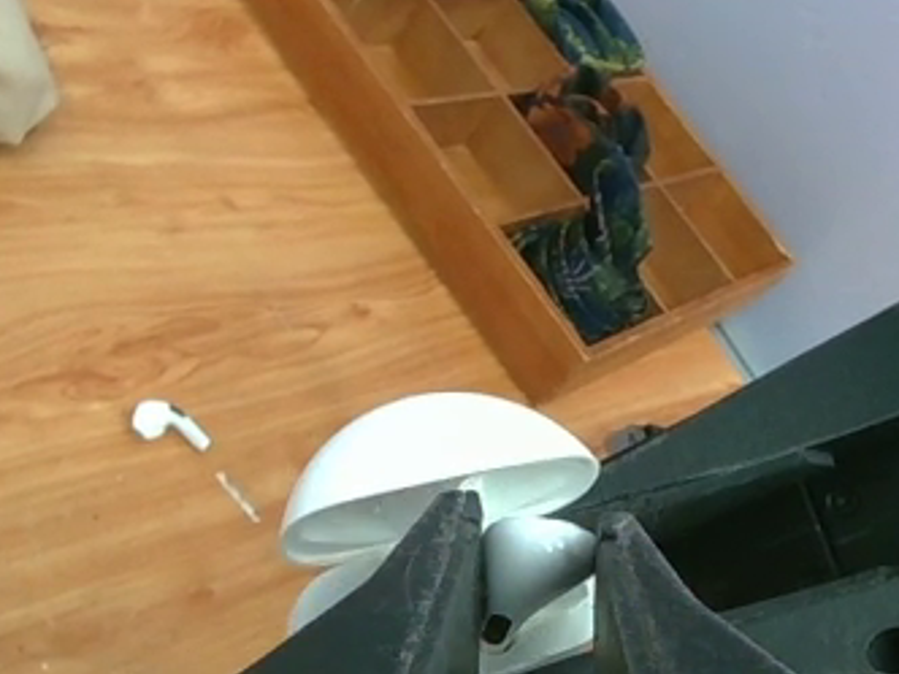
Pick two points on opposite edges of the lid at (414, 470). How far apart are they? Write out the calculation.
Physical size ≈ 4.0 cm
Edges: (291, 499), (570, 434)
Size in pixels = √((570 − 291)² + (499 − 434)²) = 286 px
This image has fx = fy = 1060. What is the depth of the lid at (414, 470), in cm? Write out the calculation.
Depth = focal length × physical size / size in pixels = 1060 × 4.0 / 286 = 14.8 cm
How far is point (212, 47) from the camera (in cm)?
58.4
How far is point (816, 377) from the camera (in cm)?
19.1
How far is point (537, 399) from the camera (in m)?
0.57
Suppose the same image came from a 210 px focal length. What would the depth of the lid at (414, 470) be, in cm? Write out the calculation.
Depth = focal length × physical size / size in pixels = 210 × 4.0 / 286 = 2.9 cm
